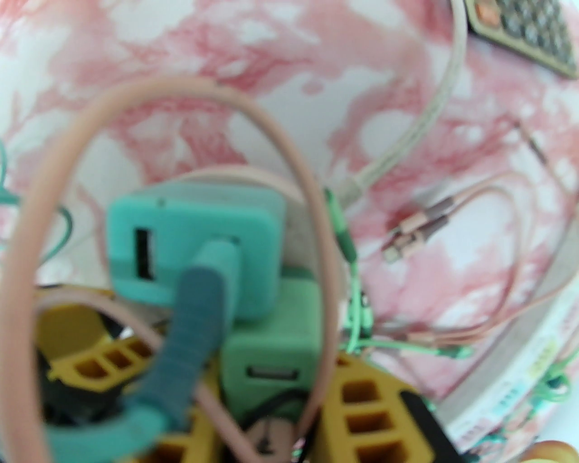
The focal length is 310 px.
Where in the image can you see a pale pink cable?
[135, 90]

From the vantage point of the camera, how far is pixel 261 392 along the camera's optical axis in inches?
2.42

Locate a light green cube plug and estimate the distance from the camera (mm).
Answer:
(271, 343), 59 mm

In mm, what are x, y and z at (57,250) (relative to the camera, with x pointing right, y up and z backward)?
(-126, -18, -142)

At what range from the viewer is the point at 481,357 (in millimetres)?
162

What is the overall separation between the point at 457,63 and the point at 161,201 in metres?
0.16

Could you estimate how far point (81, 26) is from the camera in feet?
0.38

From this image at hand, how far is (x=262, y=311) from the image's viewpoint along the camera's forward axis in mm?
65

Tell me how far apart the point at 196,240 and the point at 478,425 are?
25.6cm

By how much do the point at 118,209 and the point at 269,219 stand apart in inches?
1.39

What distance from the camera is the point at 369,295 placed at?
0.489 ft

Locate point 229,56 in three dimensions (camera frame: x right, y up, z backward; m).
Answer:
(-0.019, 0.076, -0.124)

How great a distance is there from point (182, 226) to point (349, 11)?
0.433 ft

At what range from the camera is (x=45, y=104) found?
0.410 ft

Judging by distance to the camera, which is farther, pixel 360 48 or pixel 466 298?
pixel 466 298

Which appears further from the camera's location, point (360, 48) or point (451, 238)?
point (451, 238)

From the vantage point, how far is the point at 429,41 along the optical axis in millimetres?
121

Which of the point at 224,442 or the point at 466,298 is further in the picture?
the point at 466,298

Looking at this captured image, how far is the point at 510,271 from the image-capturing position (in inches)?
5.87
